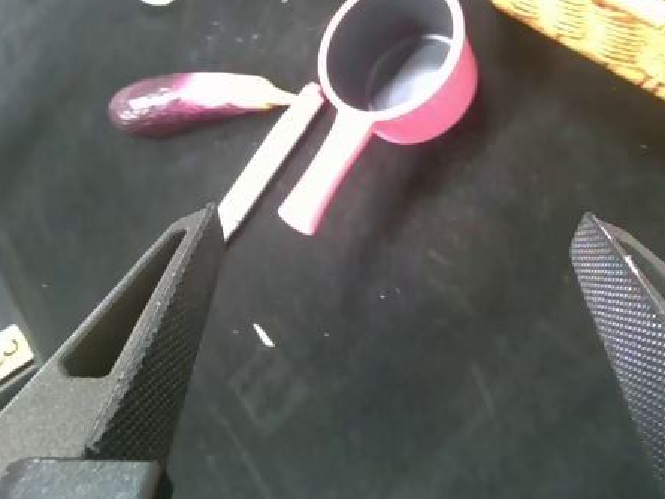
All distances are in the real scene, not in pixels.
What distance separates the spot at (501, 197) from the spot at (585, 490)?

0.161 metres

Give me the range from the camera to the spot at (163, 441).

0.091 metres

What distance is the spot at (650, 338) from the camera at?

0.095 metres

